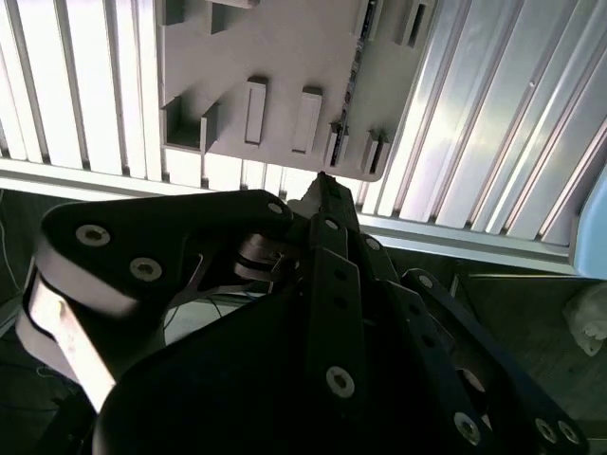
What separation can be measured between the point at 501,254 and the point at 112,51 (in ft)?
1.42

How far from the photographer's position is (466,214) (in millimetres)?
388

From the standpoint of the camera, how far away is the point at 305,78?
316 mm

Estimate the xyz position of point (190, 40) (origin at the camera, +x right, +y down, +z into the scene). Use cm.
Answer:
(-9.2, -15.1, 30.4)

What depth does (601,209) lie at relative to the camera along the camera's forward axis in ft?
1.11

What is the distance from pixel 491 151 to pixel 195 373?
1.187ft

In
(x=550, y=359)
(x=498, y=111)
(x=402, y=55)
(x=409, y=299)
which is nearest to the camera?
(x=409, y=299)

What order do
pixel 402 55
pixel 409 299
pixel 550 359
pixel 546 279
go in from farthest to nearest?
pixel 550 359, pixel 546 279, pixel 402 55, pixel 409 299

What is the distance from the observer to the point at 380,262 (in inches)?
4.65

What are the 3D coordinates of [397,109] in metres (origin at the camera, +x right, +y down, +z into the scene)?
(0.084, -0.101, 0.328)

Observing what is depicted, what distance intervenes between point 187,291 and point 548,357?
6.262 ft

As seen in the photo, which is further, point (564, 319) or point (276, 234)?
point (564, 319)

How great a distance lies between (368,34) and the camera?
0.28m

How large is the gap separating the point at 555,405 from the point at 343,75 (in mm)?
284

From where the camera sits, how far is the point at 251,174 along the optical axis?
37.6 centimetres

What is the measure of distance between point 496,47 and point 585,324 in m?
1.43

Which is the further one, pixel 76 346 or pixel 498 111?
pixel 498 111

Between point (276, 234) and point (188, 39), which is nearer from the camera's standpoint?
point (276, 234)

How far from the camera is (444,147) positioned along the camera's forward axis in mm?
351

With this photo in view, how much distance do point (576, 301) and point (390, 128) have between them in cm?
142.7

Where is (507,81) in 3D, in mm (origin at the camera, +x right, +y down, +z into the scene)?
(175, -122, 317)

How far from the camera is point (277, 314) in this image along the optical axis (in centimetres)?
8.2

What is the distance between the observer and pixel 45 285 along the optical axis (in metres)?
0.07
